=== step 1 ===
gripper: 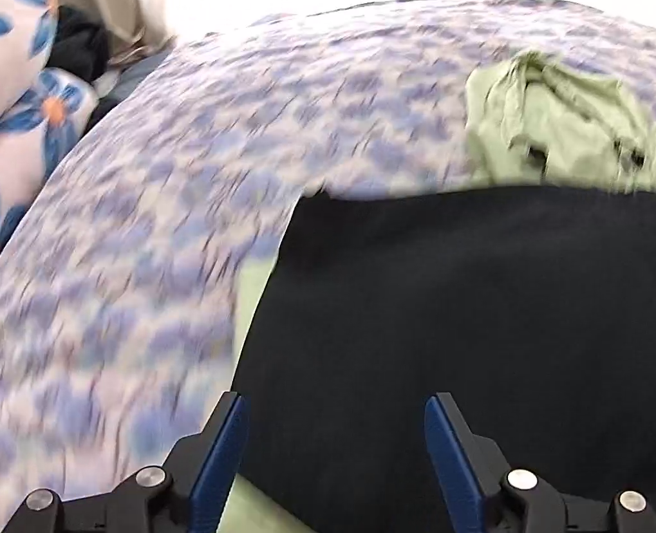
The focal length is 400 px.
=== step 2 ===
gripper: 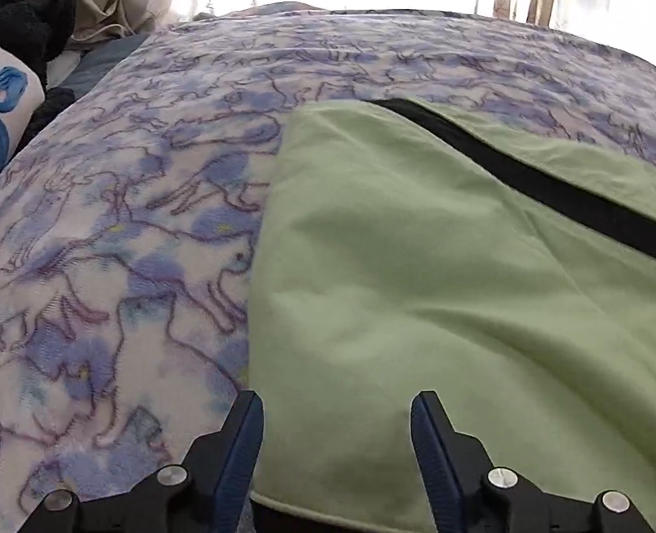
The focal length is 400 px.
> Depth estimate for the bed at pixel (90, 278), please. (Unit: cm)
It's roughly 21.4cm from the lens.
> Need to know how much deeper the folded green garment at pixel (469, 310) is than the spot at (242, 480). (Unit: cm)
The gap is 7.9cm.
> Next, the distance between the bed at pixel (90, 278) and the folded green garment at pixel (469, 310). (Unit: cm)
Around 21.5cm, point to point.
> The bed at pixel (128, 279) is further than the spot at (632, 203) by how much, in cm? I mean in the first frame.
It's 8.8cm deeper.
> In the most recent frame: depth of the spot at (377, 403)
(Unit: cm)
13.0cm.
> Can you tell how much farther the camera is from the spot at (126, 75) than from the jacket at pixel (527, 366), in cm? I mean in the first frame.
Looks like 78.6cm.
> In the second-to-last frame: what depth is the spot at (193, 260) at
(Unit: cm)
Roughly 34.4cm from the viewpoint.
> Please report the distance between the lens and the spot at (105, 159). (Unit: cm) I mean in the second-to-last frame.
It's 53.9cm away.
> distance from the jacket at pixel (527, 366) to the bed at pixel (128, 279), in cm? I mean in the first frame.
About 33.3cm.
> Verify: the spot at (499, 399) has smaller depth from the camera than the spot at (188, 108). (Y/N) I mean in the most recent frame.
Y
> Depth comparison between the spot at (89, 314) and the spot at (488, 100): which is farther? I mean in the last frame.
It would be the spot at (488, 100).
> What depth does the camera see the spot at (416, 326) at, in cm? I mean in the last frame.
Approximately 16.3cm.
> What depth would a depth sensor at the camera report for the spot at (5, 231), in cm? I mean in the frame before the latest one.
About 47.1cm from the camera.
